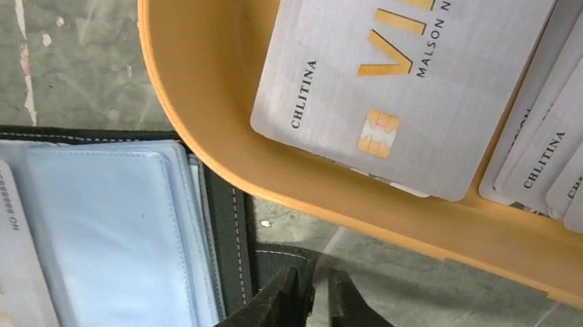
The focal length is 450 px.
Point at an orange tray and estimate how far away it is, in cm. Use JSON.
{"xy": [205, 20], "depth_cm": 11.2}
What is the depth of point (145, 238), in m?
0.16
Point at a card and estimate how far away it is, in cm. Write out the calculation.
Location: (393, 69)
Edge pixels: (297, 17), (512, 95)
Span in the image = sqrt((512 - 297)^2 + (95 - 17)^2) = 229 px
True span ≈ 5.4 cm
Depth = focal length * true span / span in the image = 450 * 5.4 / 229 = 10.6 cm
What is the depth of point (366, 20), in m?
0.10
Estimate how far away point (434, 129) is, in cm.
11.1
